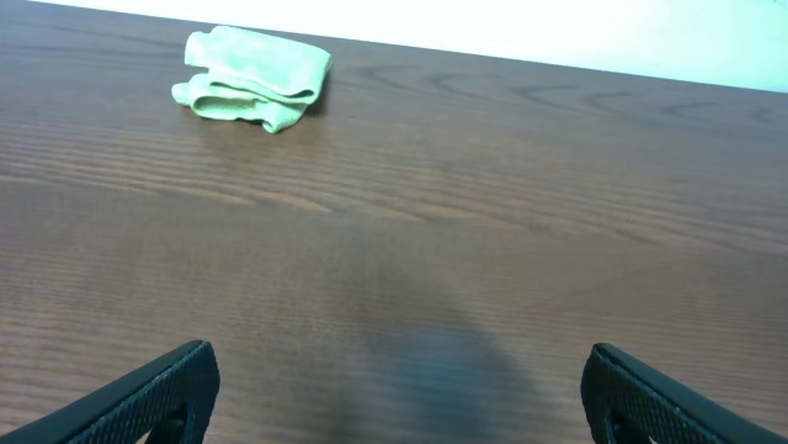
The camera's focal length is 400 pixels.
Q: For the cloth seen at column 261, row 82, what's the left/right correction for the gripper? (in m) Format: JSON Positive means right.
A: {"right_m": -0.127}
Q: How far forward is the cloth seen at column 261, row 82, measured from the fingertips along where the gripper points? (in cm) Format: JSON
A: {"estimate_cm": 32.2}
